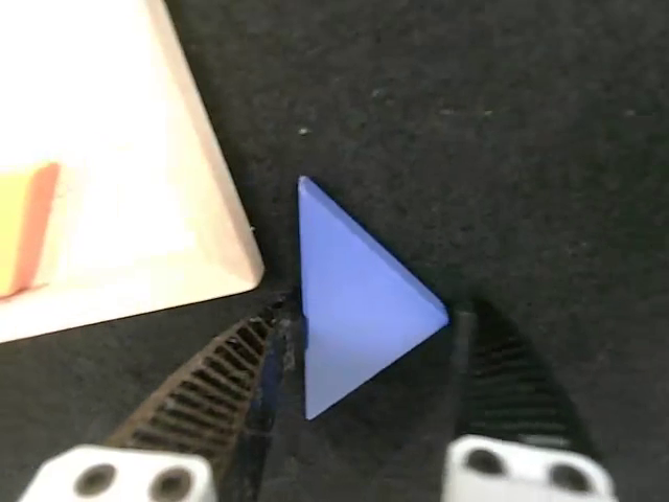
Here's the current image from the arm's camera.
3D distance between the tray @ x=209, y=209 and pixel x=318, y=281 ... 33 mm
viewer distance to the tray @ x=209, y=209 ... 118 mm
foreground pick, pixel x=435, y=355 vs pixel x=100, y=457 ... pixel x=100, y=457
